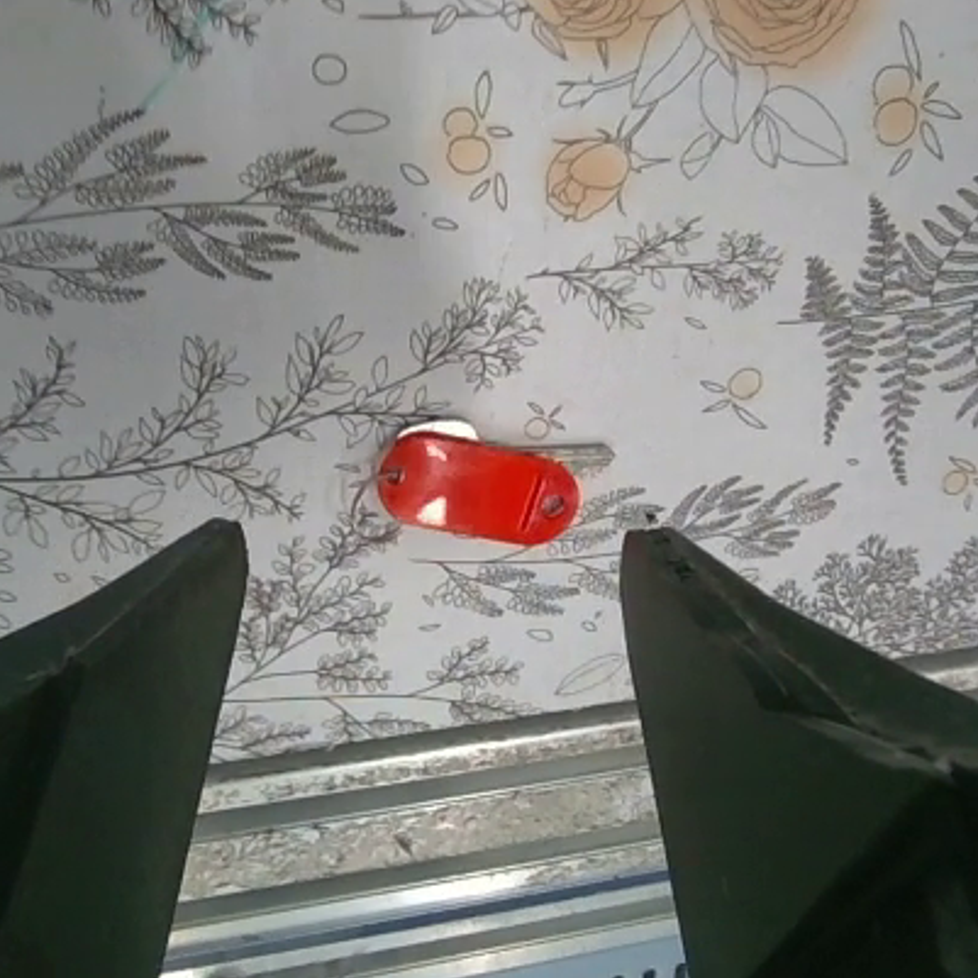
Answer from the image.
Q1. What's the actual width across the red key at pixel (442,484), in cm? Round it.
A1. 2

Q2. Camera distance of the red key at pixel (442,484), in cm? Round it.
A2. 22

